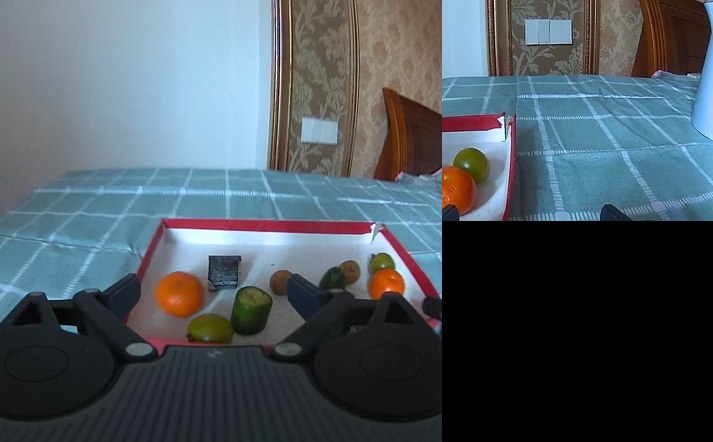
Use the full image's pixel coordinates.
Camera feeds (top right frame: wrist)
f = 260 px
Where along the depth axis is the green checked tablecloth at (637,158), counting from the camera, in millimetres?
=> Close to 299 mm.
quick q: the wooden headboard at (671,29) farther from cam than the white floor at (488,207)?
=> yes
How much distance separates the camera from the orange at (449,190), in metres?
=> Around 0.170 m.
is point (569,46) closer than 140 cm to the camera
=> yes
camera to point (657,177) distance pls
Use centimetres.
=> The depth is 26.5 cm.
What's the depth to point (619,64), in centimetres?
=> 112.9 cm from the camera.
